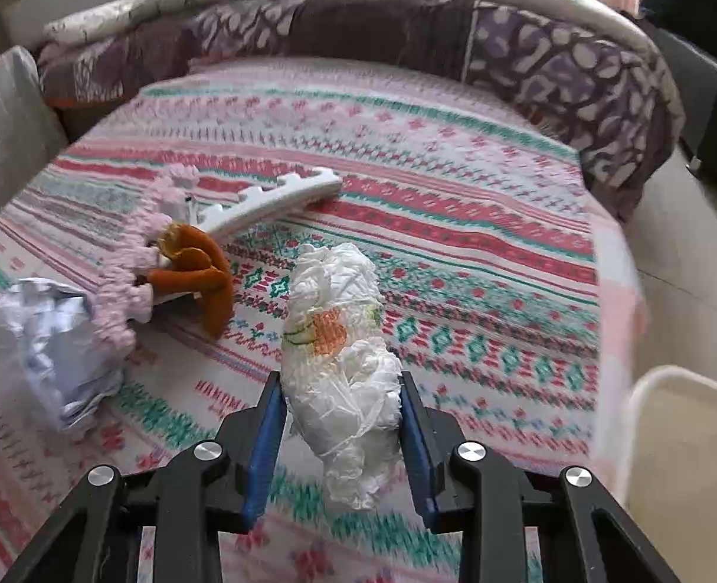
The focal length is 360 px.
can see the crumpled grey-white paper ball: True.
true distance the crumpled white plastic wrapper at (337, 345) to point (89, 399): 137mm.
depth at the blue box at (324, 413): Not in this picture.
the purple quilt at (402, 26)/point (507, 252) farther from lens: The purple quilt at (402, 26).
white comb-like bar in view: True.
